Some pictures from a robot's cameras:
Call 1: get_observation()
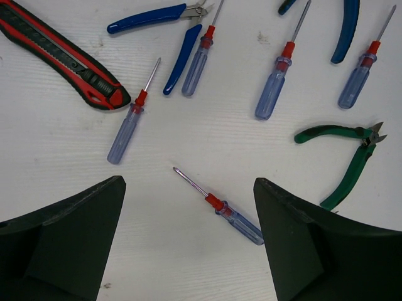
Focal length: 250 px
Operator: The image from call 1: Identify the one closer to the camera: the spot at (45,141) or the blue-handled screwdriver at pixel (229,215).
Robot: the spot at (45,141)
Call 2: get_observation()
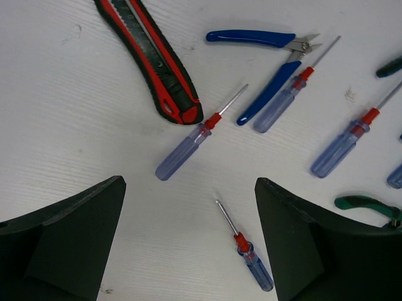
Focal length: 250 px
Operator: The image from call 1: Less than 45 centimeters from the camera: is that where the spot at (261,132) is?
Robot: Yes.
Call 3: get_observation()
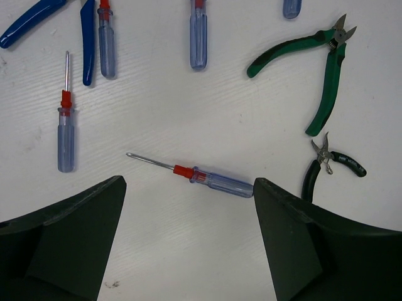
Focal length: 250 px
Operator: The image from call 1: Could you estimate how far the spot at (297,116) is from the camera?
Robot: Approximately 33.0 centimeters.
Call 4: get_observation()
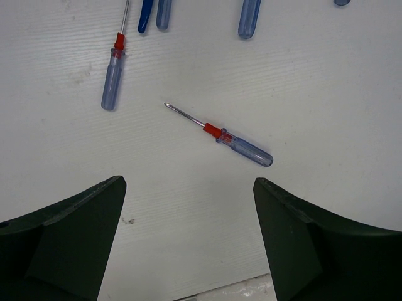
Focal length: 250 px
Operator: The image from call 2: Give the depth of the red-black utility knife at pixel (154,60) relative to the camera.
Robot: 20.6 centimeters from the camera.
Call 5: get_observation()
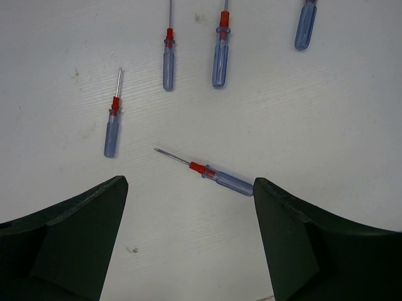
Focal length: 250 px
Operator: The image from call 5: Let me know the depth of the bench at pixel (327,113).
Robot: It's roughly 36.5 centimeters from the lens.
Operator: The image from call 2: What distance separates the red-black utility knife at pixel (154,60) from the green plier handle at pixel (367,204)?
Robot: I'd say 31.8 centimeters.
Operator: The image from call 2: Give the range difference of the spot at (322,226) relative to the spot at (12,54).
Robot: Approximately -11.8 centimeters.
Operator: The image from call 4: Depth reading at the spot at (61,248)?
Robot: That's 8.2 centimeters.
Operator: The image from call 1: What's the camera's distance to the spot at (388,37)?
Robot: I'd estimate 35.8 centimeters.
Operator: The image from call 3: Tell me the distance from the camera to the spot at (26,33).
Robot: Depth: 25.0 centimeters.
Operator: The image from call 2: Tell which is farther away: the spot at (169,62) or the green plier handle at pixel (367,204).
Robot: The green plier handle at pixel (367,204), I'd say.
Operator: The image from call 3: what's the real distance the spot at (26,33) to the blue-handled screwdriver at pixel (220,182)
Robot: roughly 25.9 centimeters
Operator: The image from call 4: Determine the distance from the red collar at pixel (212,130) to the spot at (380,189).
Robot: ~28.3 centimeters
